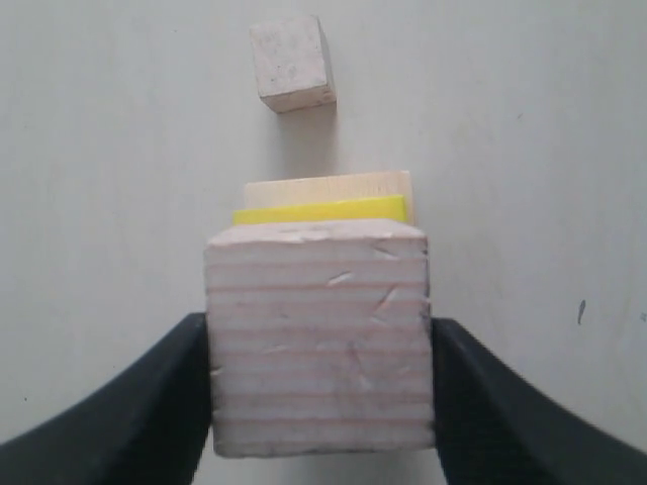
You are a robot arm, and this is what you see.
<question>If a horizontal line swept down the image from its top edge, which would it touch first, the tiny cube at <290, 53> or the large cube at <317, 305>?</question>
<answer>the tiny cube</answer>
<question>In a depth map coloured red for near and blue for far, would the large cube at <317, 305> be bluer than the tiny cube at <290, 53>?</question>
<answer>no</answer>
